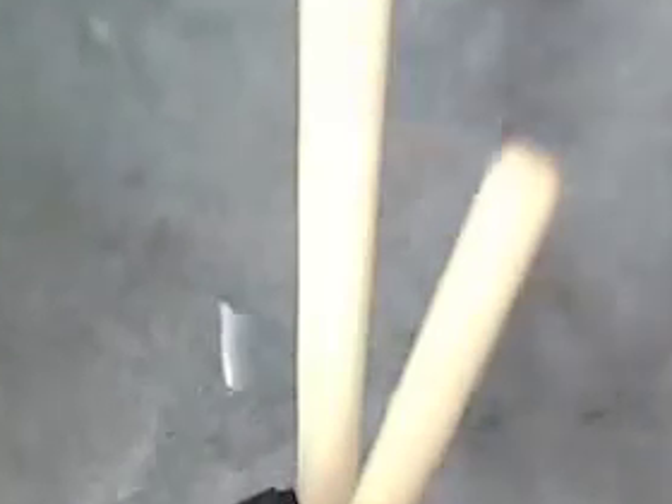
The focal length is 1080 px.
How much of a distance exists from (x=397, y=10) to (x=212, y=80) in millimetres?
27

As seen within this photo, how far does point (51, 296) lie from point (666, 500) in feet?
0.315

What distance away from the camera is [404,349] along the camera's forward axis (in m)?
0.157

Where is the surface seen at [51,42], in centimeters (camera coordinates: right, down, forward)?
(-3.8, -2.8, 15.3)

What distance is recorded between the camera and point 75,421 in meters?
0.162

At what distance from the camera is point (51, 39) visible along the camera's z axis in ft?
0.501

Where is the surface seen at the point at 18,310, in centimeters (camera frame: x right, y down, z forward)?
(-4.6, 0.9, 15.9)

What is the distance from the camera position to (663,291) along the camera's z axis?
15.4 cm

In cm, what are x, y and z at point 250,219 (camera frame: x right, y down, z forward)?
(-1.2, -0.4, 15.6)

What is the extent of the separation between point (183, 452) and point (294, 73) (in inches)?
2.28

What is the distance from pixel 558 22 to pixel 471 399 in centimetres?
5.5

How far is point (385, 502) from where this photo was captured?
0.390 ft

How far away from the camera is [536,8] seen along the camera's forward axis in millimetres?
149

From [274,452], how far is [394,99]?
0.055 m

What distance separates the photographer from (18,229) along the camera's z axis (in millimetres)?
157

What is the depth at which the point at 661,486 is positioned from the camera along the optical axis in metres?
0.159

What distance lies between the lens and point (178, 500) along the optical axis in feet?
0.535

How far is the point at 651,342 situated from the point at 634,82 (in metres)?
0.037
